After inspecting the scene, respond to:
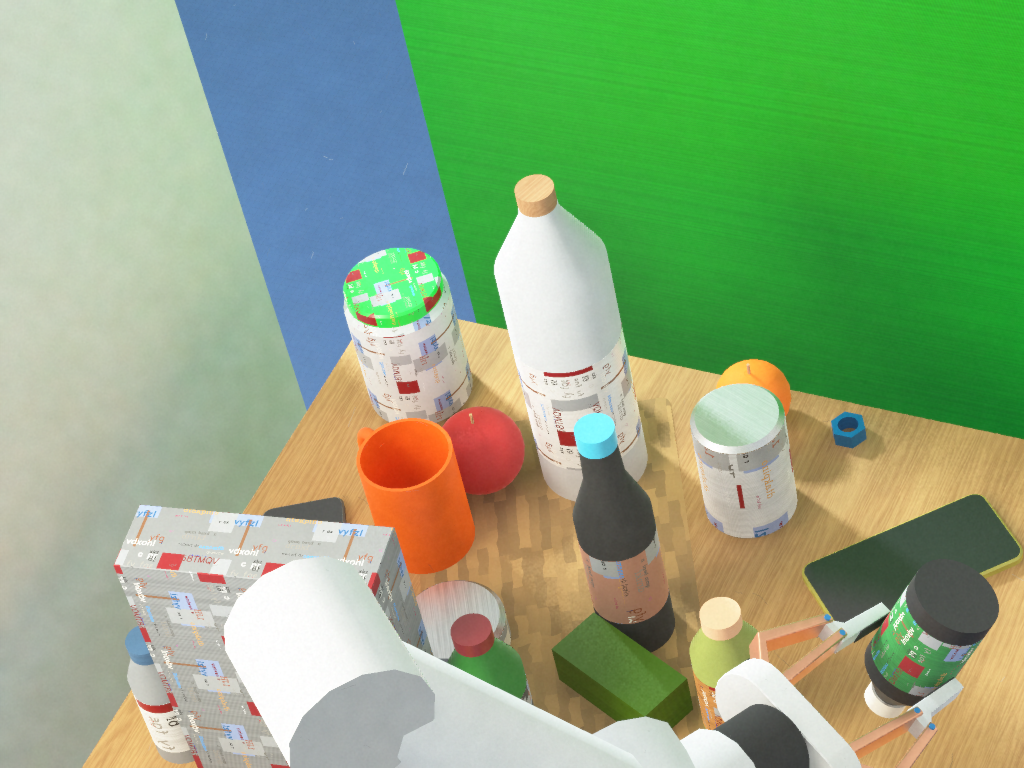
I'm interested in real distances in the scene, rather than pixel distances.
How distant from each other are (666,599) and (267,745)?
1.064 feet

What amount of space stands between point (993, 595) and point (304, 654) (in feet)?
1.752

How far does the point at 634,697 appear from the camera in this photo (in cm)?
218.1

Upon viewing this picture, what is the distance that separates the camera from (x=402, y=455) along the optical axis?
2.355m

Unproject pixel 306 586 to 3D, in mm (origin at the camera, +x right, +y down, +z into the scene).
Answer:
(-124, 122, 1760)

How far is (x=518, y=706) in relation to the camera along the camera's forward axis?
1.804 metres

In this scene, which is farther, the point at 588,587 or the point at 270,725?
the point at 588,587

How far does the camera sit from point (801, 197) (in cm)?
248.4

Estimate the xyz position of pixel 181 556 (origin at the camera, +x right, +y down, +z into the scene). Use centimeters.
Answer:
(-23.3, 12.2, 205.4)

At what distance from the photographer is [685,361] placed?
106.88 inches

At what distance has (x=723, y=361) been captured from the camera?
2.691 meters

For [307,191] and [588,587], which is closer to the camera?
[588,587]

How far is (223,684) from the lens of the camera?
213.9 centimetres

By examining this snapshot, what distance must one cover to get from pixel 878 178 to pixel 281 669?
2.932 ft

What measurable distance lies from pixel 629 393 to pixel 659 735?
501 millimetres

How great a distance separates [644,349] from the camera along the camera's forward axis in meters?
2.728

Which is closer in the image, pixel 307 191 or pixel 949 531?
pixel 949 531

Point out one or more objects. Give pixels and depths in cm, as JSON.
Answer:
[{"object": "can", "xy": [744, 460], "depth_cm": 224.6}, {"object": "mug", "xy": [417, 491], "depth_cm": 227.9}]
